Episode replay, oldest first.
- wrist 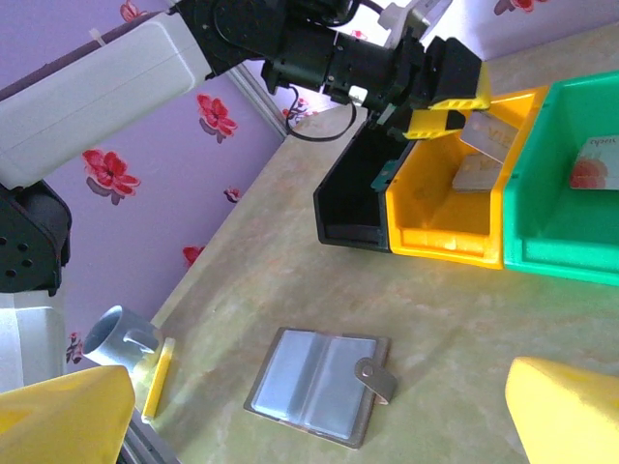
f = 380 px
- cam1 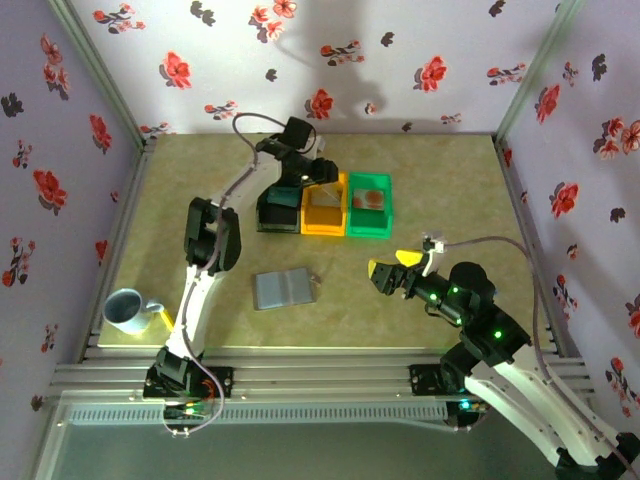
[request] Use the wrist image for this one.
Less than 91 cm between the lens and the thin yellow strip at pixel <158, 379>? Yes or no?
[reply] yes
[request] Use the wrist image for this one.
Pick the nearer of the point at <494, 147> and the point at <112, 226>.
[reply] point at <494, 147>
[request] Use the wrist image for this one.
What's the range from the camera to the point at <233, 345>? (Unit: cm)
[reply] 51.7
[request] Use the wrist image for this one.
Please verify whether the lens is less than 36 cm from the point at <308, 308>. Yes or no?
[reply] no
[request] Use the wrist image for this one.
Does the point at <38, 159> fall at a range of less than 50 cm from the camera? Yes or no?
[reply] yes
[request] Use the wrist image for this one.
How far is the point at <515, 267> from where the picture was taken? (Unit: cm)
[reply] 30.9
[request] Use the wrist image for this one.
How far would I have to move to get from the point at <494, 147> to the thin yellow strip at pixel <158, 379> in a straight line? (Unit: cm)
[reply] 54.4
